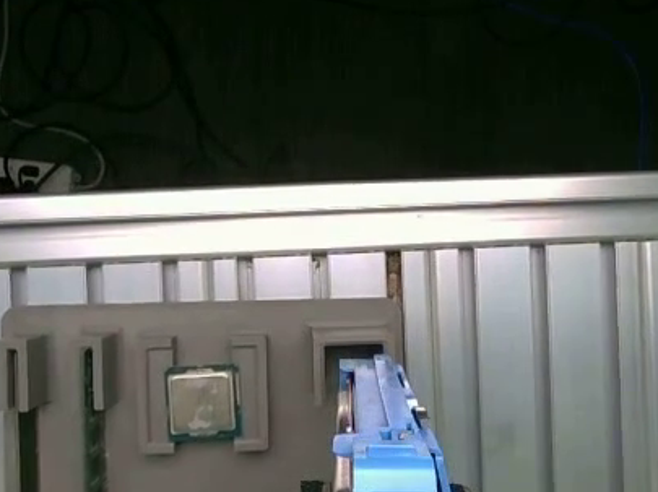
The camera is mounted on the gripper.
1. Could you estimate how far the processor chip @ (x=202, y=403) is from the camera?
32 cm or so.
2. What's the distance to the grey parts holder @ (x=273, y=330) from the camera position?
Depth: 33 cm.
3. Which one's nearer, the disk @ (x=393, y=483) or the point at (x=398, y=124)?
Looks like the disk @ (x=393, y=483).
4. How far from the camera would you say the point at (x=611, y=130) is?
The depth is 119 cm.
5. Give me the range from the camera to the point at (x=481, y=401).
The point at (x=481, y=401) sits about 35 cm away.
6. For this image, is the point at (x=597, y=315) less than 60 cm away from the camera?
Yep.
